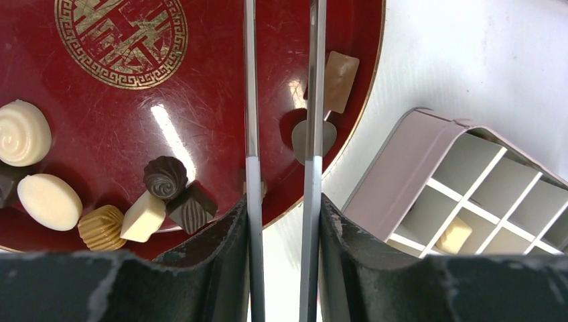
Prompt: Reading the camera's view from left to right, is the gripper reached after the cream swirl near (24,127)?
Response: yes

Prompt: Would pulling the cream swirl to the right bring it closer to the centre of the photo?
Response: yes

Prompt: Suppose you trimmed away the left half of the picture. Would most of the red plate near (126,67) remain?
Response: no

